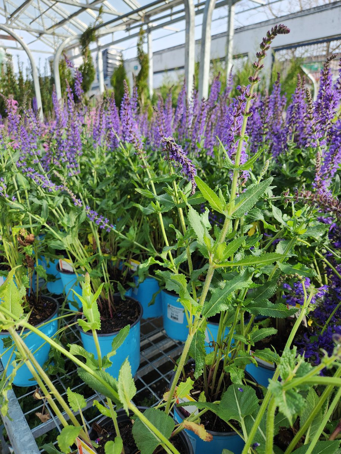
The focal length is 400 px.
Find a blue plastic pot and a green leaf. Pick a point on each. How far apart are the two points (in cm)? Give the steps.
Blue plastic pot: pixel (122, 350), depth ≈ 106.5 cm
Green leaf: pixel (254, 260), depth ≈ 57.6 cm
Gap in the image plane ≈ 38.1 cm
Depth gap = 106.5 - 57.6 = 48.9 cm
Straight-line distance = √(gap in the image plane² + depth gap²) = √(38.1² + 48.9²) = 62.0 cm
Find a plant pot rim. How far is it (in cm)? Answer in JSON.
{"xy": [208, 430], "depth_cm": 74.6}
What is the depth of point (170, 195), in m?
0.74
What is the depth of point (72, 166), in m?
1.29
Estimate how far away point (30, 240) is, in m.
1.20
